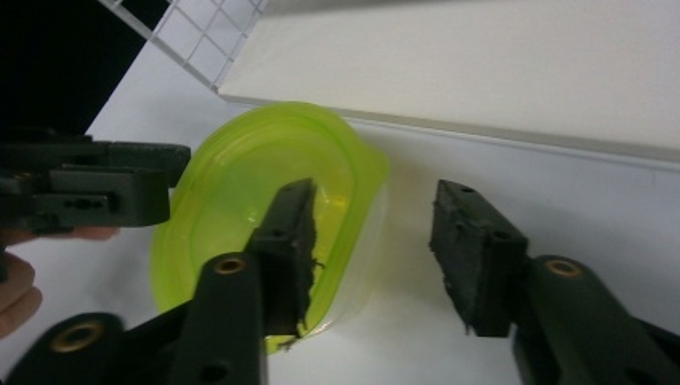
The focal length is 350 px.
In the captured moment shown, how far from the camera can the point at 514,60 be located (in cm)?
16.5

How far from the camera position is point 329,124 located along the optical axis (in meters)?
0.137

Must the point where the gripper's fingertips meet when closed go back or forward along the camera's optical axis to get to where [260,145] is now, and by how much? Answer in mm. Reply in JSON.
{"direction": "forward", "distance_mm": 45}

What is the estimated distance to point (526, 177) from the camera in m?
0.155

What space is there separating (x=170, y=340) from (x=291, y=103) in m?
0.110

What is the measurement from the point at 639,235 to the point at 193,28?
414mm

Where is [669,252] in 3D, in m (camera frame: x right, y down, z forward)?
(0.116, 0.021, 0.122)

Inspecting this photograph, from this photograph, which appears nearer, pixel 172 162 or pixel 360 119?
pixel 172 162

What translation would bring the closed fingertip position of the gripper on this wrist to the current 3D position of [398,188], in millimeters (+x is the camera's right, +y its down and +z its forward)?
(22, -8, 70)

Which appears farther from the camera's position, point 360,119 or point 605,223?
point 360,119

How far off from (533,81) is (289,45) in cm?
16.8

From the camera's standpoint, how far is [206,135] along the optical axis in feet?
0.929

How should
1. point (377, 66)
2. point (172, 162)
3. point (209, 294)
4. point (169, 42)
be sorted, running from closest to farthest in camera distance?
point (209, 294)
point (172, 162)
point (377, 66)
point (169, 42)

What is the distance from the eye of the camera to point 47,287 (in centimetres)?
30.3

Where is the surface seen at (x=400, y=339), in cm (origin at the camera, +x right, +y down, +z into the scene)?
(2.7, 6.5, 15.2)

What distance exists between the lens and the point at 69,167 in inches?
5.36

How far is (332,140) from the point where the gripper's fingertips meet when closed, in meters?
0.035

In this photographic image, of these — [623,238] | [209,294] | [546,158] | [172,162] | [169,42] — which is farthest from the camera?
[169,42]

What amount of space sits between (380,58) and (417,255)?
11.8 centimetres

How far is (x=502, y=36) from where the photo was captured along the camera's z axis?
17.3 centimetres

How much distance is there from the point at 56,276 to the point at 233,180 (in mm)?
260

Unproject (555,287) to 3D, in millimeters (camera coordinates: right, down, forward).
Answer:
(39, 17, 63)

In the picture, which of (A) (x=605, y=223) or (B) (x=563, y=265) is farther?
(A) (x=605, y=223)

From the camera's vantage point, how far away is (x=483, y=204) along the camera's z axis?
8.9 cm

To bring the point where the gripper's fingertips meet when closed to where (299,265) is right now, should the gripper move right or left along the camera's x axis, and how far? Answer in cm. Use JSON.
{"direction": "left", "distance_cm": 1.8}

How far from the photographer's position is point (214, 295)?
0.062 metres

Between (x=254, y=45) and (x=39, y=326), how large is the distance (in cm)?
29.0
